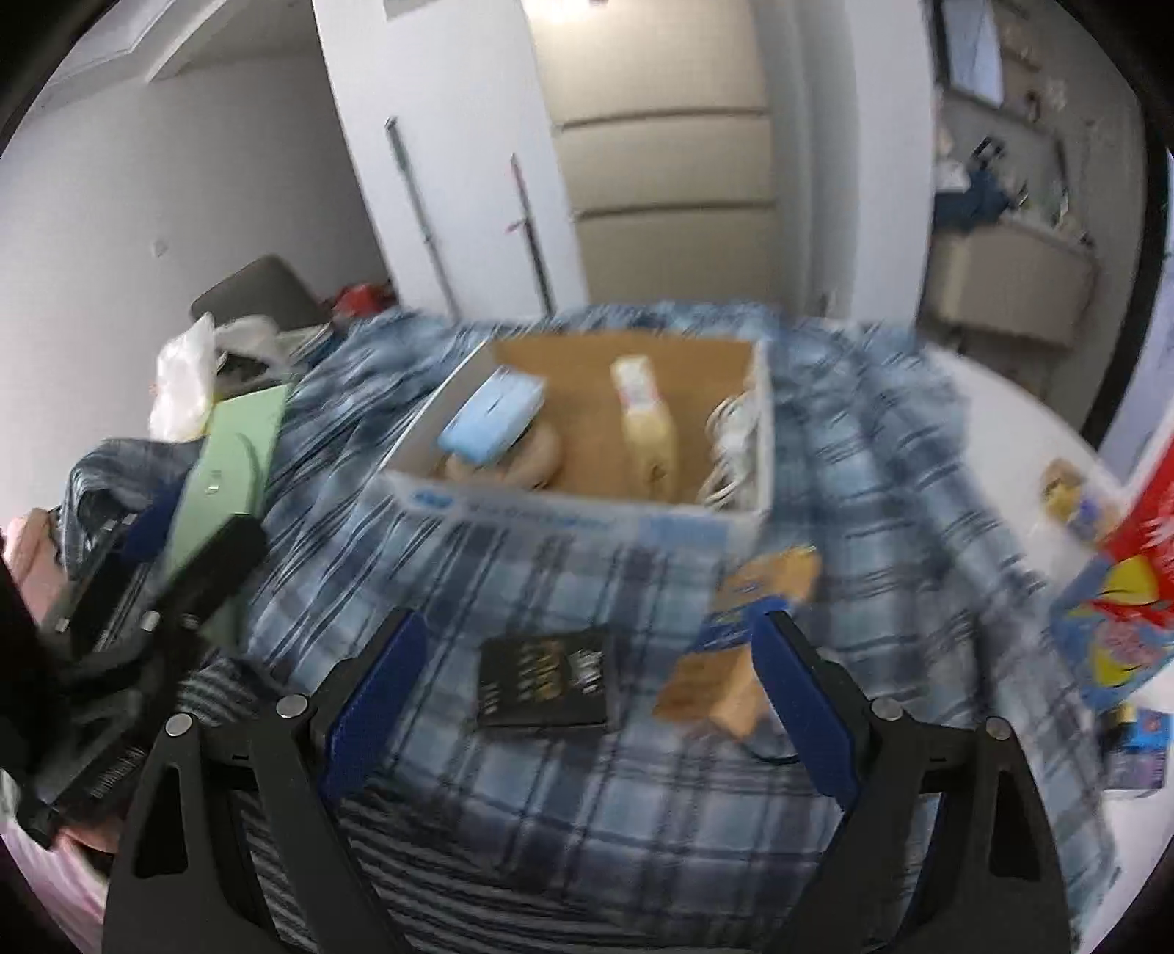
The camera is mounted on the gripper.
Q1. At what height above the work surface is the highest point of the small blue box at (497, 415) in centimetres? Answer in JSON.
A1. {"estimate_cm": 4.6}

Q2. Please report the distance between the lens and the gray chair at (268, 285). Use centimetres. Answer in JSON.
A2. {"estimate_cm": 81.1}

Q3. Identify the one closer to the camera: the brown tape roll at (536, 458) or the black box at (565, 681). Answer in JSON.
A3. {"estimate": "black box"}

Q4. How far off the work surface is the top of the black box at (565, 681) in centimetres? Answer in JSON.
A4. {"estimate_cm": 2.1}

